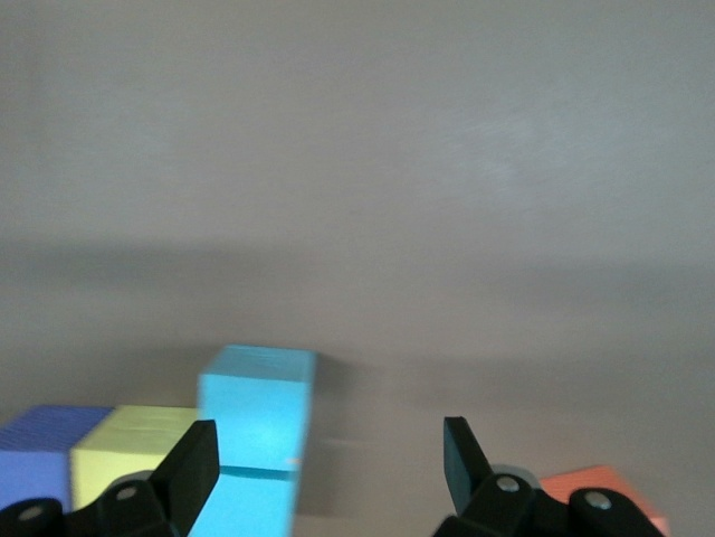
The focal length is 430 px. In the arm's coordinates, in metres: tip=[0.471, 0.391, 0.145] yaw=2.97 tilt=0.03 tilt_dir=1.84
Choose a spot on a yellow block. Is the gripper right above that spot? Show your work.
Yellow block: pixel (135, 436)
Spot straight below the gripper: (340, 324)
Error right in the image: about -0.134 m
Error up in the image: about -0.063 m
Image right, in the arm's axes = (cos(yaw), sin(yaw)) = (cos(2.97), sin(2.97)) = (-0.985, 0.171)
Image up, in the arm's axes = (-sin(yaw), cos(yaw)) = (-0.171, -0.985)
Move = error right * image right + error up * image up = -0.134 * (-0.985, 0.171) + (-0.063) * (-0.171, -0.985) = (0.143, 0.039) m
New position = tip + move = (0.471, 0.391) + (0.143, 0.039) = (0.614, 0.430) m
Distance to move = sqrt(0.143^2 + 0.039^2) = 0.148 m
Lined up (within 0.02 m)? 0.148 >= 0.02, so no
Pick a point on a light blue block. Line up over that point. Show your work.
Light blue block: pixel (257, 388)
Spot straight below the gripper: (340, 324)
Error right in the image: about -0.047 m
Error up in the image: about -0.021 m
Image right, in the arm's axes = (cos(yaw), sin(yaw)) = (cos(2.97), sin(2.97)) = (-0.985, 0.171)
Image up, in the arm's axes = (-sin(yaw), cos(yaw)) = (-0.171, -0.985)
Move = error right * image right + error up * image up = -0.047 * (-0.985, 0.171) + (-0.021) * (-0.171, -0.985) = (0.050, 0.013) m
New position = tip + move = (0.471, 0.391) + (0.050, 0.013) = (0.521, 0.404) m
Distance to move = sqrt(0.050^2 + 0.013^2) = 0.052 m
Lined up before the move (within 0.02 m)? 0.052 >= 0.02, so no
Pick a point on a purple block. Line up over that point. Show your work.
Purple block: pixel (38, 439)
Spot straight below the gripper: (340, 324)
Error right in the image: about -0.193 m
Error up in the image: about -0.060 m
Image right, in the arm's axes = (cos(yaw), sin(yaw)) = (cos(2.97), sin(2.97)) = (-0.985, 0.171)
Image up, in the arm's axes = (-sin(yaw), cos(yaw)) = (-0.171, -0.985)
Move = error right * image right + error up * image up = -0.193 * (-0.985, 0.171) + (-0.060) * (-0.171, -0.985) = (0.200, 0.026) m
New position = tip + move = (0.471, 0.391) + (0.200, 0.026) = (0.671, 0.417) m
Distance to move = sqrt(0.200^2 + 0.026^2) = 0.202 m
Lined up before the move (within 0.02 m)? 0.202 >= 0.02, so no
